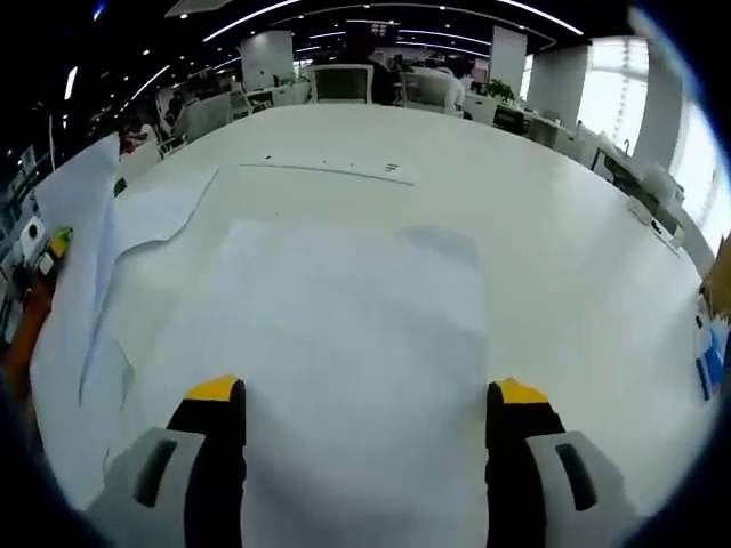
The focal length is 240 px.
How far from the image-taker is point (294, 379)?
11.9cm

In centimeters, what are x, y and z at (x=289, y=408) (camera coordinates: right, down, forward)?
(-4.0, 6.9, 10.9)

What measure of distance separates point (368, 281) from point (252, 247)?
0.11 meters

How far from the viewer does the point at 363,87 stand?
131.1 centimetres

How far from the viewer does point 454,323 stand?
0.470 feet

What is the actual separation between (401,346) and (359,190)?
181mm

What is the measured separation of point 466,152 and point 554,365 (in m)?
0.38

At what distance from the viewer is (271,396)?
0.368ft

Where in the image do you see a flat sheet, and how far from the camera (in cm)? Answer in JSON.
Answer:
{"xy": [354, 331], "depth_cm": 14.0}

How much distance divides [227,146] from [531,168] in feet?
2.13

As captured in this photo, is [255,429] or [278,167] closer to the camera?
[255,429]

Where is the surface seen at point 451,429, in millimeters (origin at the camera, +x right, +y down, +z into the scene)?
(44, 79, 100)

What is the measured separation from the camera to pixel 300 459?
9.0 cm

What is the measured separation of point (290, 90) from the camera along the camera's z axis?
8.218ft

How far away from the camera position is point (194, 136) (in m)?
1.39

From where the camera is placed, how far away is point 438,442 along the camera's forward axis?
0.10 m

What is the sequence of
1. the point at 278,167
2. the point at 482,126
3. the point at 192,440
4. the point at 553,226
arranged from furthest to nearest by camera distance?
1. the point at 482,126
2. the point at 278,167
3. the point at 553,226
4. the point at 192,440

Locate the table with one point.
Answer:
(571, 227)

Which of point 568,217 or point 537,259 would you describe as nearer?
point 537,259

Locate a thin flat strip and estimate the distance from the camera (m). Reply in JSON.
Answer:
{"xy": [331, 169], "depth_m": 0.290}

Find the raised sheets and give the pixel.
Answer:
(80, 263)
